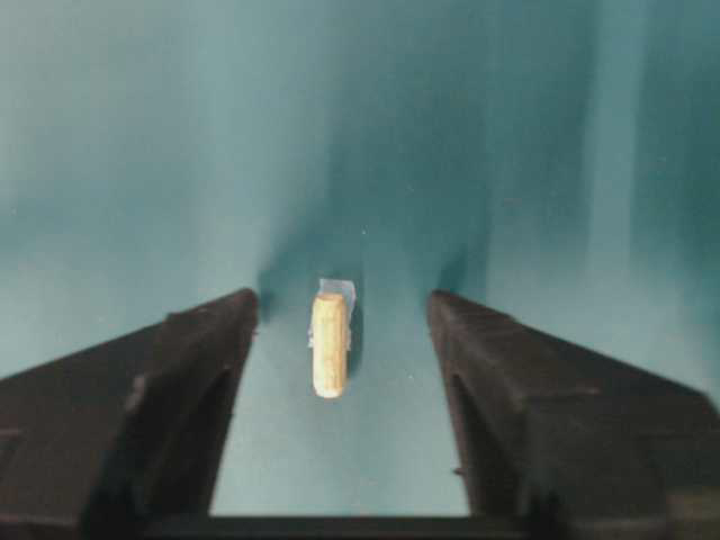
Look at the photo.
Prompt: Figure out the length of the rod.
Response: Approximately 2.6 centimeters.

